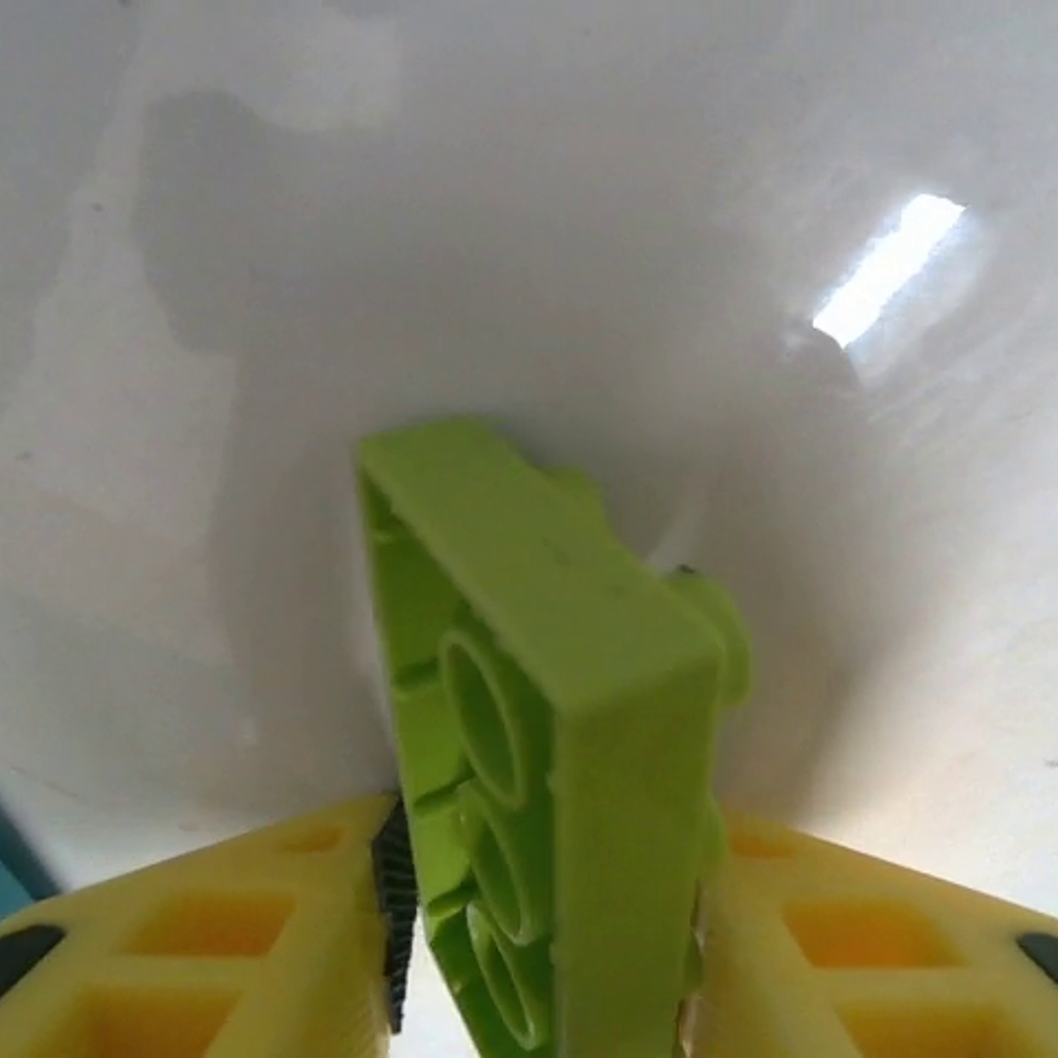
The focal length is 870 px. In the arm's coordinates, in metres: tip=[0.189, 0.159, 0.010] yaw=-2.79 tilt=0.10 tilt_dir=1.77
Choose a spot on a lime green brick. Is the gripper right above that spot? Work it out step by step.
Lime green brick: pixel (576, 706)
Going straight down, the gripper lands at: (539, 838)
Error right in the image ≈ 0.002 m
Error up in the image ≈ 0.046 m
Image right, in the arm's axes = (cos(yaw), sin(yaw)) = (cos(-2.79), sin(-2.79)) = (-0.939, -0.344)
Image up, in the arm's axes = (-sin(yaw), cos(yaw)) = (0.344, -0.939)
Move = error right * image right + error up * image up = 0.002 * (-0.939, -0.344) + 0.046 * (0.344, -0.939) = (0.014, -0.044) m
New position = tip + move = (0.189, 0.159) + (0.014, -0.044) = (0.203, 0.115) m
Length of the move = sqrt(0.014^2 + (-0.044)^2) = 0.046 m
Lined up (within 0.02 m)? 0.046 >= 0.02, so no
